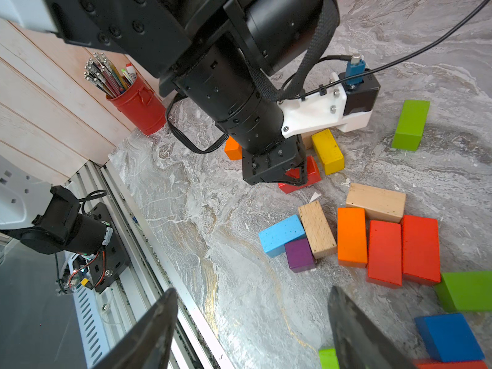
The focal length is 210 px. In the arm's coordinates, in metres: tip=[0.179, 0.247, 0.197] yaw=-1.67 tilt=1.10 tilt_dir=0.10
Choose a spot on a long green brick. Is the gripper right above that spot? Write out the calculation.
Long green brick: pixel (491, 291)
Spot straight below the gripper: (313, 320)
Error right in the image ≈ 0.158 m
Error up in the image ≈ 0.019 m
Image right, in the arm's axes = (cos(yaw), sin(yaw)) = (cos(-1.67), sin(-1.67)) = (-0.099, -0.995)
Image up, in the arm's axes = (-sin(yaw), cos(yaw)) = (0.995, -0.099)
Move = error right × image right + error up × image up = 0.158 × (-0.099, -0.995) + 0.019 × (0.995, -0.099) = (0.003, -0.159) m
New position = tip + move = (0.179, 0.247) + (0.003, -0.159) = (0.182, 0.088) m
Length of the move = √(0.003² + (-0.159)²) = 0.159 m
Lined up (within 0.02 m)? 0.159 ≥ 0.02, so no
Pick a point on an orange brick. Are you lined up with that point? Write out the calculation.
Orange brick: pixel (351, 236)
Spot straight below the gripper: (313, 320)
Error right in the image ≈ 0.058 m
Error up in the image ≈ 0.075 m
Image right, in the arm's axes = (cos(yaw), sin(yaw)) = (cos(-1.67), sin(-1.67)) = (-0.099, -0.995)
Image up, in the arm's axes = (-sin(yaw), cos(yaw)) = (0.995, -0.099)
Move = error right × image right + error up × image up = 0.058 × (-0.099, -0.995) + 0.075 × (0.995, -0.099) = (0.069, -0.065) m
New position = tip + move = (0.179, 0.247) + (0.069, -0.065) = (0.248, 0.182) m
Length of the move = √(0.069² + (-0.065)²) = 0.095 m
Lined up (within 0.02 m)? 0.095 ≥ 0.02, so no
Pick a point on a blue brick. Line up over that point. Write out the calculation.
Blue brick: pixel (450, 335)
Spot straight below the gripper: (313, 320)
Error right in the image ≈ 0.115 m
Error up in the image ≈ -0.012 m
Image right, in the arm's axes = (cos(yaw), sin(yaw)) = (cos(-1.67), sin(-1.67)) = (-0.099, -0.995)
Image up, in the arm's axes = (-sin(yaw), cos(yaw)) = (0.995, -0.099)
Move = error right × image right + error up × image up = 0.115 × (-0.099, -0.995) + (-0.012) × (0.995, -0.099) = (-0.023, -0.113) m
New position = tip + move = (0.179, 0.247) + (-0.023, -0.113) = (0.156, 0.134) m
Length of the move = √((-0.023)² + (-0.113)²) = 0.115 m
Lined up to begin with (within 0.02 m)? 0.115 ≥ 0.02, so no
